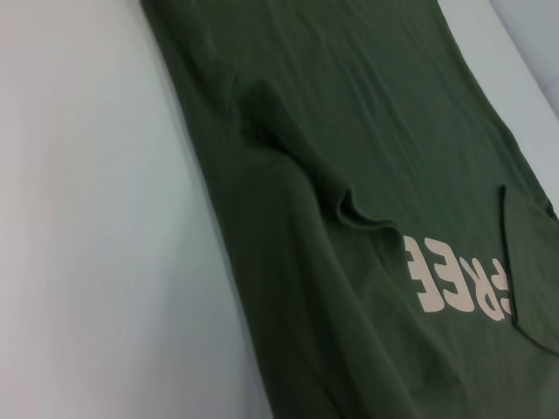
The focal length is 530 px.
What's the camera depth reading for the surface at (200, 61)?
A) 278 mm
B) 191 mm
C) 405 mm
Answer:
A)
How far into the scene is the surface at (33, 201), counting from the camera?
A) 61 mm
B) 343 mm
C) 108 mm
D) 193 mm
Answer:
D)
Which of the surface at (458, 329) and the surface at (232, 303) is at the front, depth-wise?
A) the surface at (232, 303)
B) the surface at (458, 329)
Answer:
A)
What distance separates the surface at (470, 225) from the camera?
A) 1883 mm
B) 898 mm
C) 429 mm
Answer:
C)
